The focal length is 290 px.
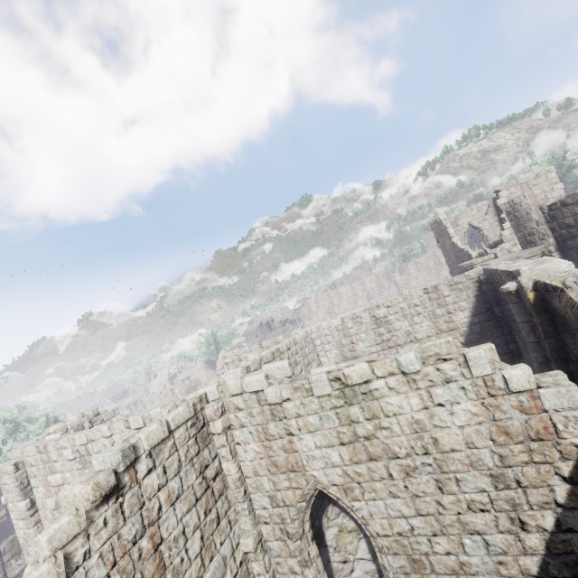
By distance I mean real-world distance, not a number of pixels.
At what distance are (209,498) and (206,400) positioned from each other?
2.19 meters

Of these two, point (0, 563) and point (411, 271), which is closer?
point (0, 563)

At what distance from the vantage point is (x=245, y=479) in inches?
296

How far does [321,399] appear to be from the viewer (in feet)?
21.7

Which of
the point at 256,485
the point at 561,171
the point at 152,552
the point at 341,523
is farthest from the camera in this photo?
the point at 561,171

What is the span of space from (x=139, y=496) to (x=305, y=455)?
3.51m

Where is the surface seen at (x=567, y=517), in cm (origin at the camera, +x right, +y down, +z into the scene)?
(489, 402, 507)

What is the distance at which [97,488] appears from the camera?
4938 mm

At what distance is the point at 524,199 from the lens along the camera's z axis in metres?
13.5

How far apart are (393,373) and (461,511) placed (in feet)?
9.63

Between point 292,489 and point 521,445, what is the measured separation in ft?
16.2

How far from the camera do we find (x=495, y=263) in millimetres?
12695

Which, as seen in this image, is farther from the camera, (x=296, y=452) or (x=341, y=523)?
(x=341, y=523)

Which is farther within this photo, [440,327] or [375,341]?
[375,341]

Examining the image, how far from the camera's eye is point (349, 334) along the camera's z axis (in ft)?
52.3

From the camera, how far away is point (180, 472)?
638 cm

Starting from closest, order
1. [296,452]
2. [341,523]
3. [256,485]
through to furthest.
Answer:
1. [296,452]
2. [256,485]
3. [341,523]

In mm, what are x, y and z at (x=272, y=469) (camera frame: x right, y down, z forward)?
(-416, 4486, 7195)

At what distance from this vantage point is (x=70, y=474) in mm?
10398

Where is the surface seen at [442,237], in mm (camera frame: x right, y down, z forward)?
(12936, -4388, 24422)

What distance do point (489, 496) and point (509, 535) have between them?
2.52 feet

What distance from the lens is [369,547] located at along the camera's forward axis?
9.47 metres

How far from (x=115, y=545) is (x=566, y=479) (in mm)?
7860
